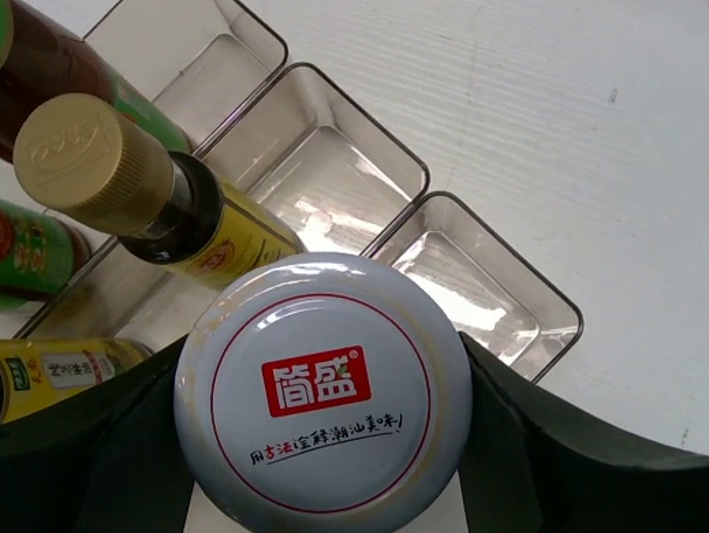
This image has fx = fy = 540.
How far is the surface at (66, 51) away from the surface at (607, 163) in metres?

0.236

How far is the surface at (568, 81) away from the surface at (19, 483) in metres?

0.282

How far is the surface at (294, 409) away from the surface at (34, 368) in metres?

0.130

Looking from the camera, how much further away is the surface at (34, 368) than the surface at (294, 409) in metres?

0.081

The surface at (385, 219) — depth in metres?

0.269

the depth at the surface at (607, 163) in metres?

0.262

